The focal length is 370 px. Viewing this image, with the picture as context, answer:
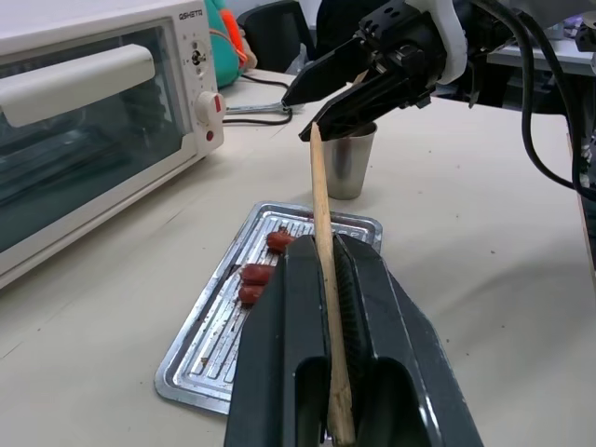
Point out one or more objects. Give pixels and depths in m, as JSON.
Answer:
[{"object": "cup", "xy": [351, 163], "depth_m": 0.396}]

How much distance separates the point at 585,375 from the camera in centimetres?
25.2

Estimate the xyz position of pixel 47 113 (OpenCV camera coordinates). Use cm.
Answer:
(-16.6, -7.6, 24.0)

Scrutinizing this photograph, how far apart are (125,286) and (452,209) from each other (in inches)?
13.87

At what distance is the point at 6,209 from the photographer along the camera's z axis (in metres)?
0.28

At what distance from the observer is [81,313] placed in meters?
0.30

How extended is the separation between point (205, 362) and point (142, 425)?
5.3 cm

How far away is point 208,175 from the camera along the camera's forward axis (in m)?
0.47

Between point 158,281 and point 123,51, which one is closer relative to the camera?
point 123,51

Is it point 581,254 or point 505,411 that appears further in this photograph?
point 581,254

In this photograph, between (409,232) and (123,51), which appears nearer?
(123,51)

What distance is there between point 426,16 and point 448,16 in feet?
0.04

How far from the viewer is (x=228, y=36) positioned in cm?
65.0

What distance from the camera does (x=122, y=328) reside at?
0.28m

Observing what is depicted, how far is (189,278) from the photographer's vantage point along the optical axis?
0.33 meters

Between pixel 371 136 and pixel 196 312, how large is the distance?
0.805 feet

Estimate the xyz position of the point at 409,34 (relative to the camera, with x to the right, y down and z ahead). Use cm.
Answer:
(7.3, -12.4, 23.3)

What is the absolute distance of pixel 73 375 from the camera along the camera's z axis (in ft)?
0.83
